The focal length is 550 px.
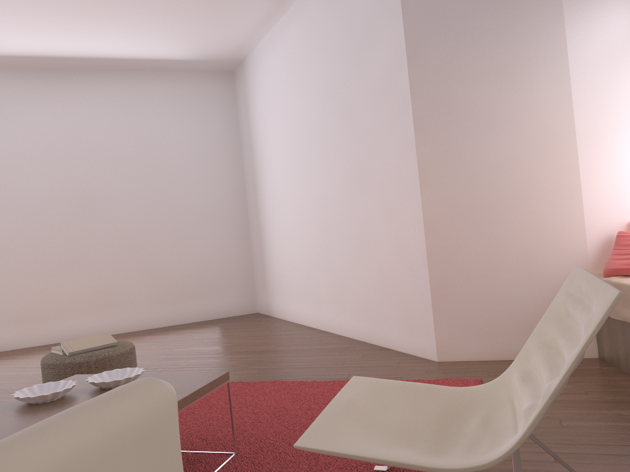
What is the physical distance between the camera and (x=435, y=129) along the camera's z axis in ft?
12.2

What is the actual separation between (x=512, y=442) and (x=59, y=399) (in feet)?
5.90

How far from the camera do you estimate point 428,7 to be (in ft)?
12.2

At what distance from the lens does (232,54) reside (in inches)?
260

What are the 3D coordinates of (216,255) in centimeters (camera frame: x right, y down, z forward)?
(-129, 25, 713)

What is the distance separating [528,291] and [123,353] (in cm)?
273

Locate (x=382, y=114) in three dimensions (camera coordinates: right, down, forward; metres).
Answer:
(0.51, -0.92, 4.10)

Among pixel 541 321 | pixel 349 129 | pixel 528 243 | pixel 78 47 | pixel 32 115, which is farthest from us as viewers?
pixel 32 115

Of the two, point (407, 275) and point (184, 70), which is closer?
point (407, 275)

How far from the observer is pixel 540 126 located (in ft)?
11.5

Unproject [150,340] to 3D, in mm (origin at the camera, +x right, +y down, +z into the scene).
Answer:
(-1793, 1136, 5944)

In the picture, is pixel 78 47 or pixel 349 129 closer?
pixel 349 129

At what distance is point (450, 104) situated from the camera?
3.69 meters

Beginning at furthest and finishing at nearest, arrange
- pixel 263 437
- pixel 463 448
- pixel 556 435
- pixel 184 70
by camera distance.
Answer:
1. pixel 184 70
2. pixel 263 437
3. pixel 556 435
4. pixel 463 448

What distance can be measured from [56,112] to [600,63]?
5.77 metres

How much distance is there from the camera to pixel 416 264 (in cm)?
389

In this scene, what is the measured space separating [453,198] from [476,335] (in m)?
0.94

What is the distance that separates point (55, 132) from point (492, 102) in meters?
5.16

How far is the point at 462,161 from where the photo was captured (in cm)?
368

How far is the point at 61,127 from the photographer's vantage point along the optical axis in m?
6.52

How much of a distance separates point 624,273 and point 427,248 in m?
1.19

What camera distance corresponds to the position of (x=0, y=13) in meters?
4.92

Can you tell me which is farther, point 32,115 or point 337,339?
point 32,115
